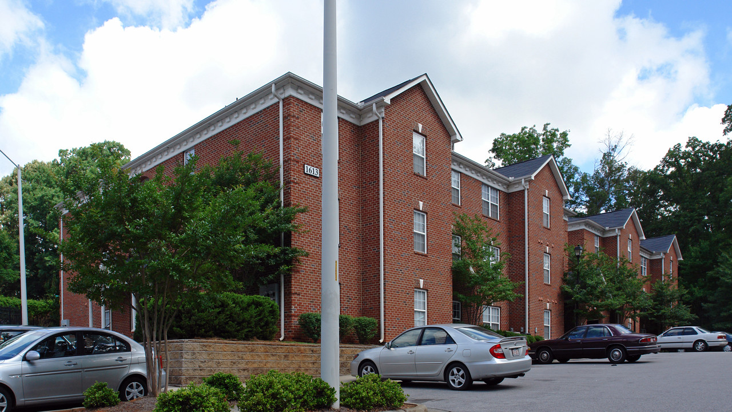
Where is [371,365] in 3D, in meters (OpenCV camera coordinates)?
(0.13, 3.78, 13.80)

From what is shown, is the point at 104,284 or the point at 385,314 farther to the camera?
the point at 385,314

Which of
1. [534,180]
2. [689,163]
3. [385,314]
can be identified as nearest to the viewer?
[385,314]

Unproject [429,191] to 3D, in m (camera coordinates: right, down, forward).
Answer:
(2.46, -0.55, 22.72)

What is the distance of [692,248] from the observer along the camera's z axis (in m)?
57.1

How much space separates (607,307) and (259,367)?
24.8 m

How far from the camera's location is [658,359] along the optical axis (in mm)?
22516

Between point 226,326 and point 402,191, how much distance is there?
8.65m

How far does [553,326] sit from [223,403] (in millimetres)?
27773

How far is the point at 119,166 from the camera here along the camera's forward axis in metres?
10.1

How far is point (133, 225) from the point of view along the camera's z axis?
356 inches

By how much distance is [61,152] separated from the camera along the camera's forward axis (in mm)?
48844

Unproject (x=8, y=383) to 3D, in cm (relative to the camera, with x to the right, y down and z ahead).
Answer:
(-557, 276, 910)

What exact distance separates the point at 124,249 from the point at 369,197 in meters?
12.0

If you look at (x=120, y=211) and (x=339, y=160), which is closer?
(x=120, y=211)

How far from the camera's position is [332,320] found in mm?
7809

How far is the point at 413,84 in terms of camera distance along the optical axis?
22.2 metres

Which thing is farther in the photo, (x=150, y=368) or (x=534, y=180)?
(x=534, y=180)

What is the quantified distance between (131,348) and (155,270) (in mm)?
2532

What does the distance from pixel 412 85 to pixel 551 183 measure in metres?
14.7

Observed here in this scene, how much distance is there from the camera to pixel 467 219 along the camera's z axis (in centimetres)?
2642

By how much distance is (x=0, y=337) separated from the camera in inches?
450

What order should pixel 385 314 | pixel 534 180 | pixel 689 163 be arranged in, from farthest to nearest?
pixel 689 163
pixel 534 180
pixel 385 314
